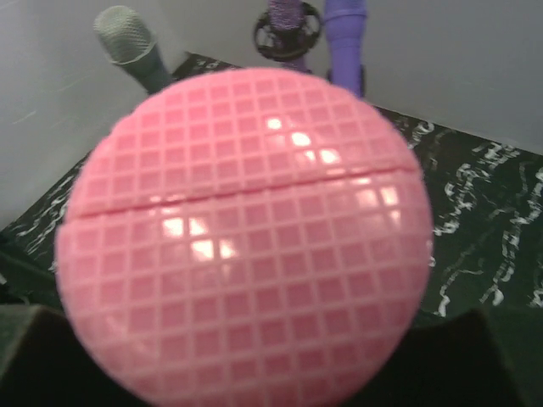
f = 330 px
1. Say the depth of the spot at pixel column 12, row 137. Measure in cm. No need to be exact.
78 centimeters.
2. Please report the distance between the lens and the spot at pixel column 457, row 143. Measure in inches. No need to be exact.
25 inches.
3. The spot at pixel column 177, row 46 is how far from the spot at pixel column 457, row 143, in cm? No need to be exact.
85 centimeters.
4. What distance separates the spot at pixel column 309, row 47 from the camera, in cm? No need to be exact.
43 centimeters.
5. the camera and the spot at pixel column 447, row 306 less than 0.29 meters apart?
No.
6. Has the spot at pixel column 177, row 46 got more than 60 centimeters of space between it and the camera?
Yes.
